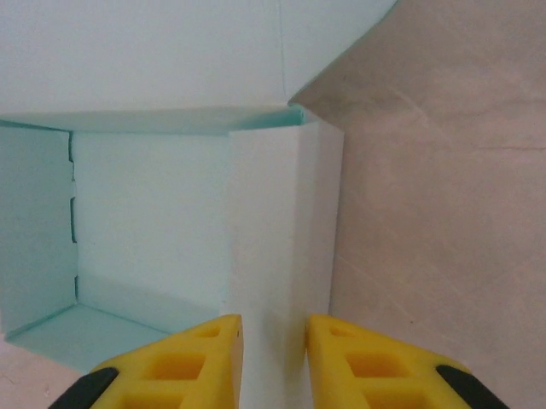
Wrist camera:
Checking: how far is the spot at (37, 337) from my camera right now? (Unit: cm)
16.6
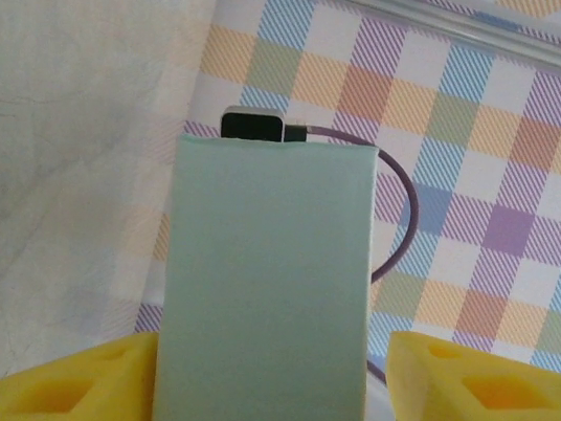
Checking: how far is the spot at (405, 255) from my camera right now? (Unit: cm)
81.8
